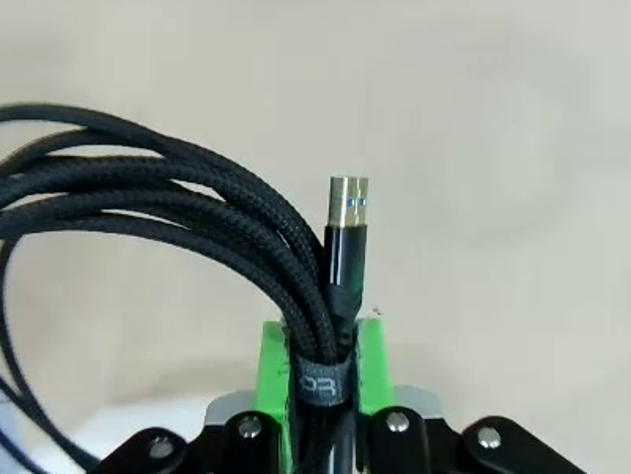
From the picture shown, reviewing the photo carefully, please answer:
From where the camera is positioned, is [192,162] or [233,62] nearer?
[192,162]

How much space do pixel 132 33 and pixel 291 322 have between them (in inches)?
11.42

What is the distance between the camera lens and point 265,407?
0.11 metres

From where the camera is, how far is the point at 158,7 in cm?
34.6

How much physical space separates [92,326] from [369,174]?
0.23 m

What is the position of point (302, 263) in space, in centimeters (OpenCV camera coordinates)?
(-0.3, 0.6, 13.2)

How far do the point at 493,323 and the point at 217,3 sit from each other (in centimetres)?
29.3

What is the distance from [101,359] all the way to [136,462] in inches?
13.22

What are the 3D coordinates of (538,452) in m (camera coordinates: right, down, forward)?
(0.042, 0.041, 0.098)

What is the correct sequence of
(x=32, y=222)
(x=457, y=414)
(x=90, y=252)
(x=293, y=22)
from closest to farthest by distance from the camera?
1. (x=32, y=222)
2. (x=293, y=22)
3. (x=90, y=252)
4. (x=457, y=414)

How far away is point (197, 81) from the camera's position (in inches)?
14.08

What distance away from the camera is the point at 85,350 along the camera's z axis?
40.2 centimetres

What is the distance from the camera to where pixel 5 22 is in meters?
0.34

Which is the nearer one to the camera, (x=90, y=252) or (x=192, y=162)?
(x=192, y=162)

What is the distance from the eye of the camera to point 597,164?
372 mm

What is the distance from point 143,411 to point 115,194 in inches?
12.97

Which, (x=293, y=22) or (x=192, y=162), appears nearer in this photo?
(x=192, y=162)

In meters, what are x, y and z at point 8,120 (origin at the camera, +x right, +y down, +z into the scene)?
(-0.219, -0.081, 0.360)

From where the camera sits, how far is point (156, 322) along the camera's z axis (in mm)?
396

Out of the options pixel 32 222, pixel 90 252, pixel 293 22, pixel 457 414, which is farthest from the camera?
pixel 457 414

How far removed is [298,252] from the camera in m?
0.13

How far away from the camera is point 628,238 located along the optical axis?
1.261 feet

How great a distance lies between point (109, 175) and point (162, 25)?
0.871 ft
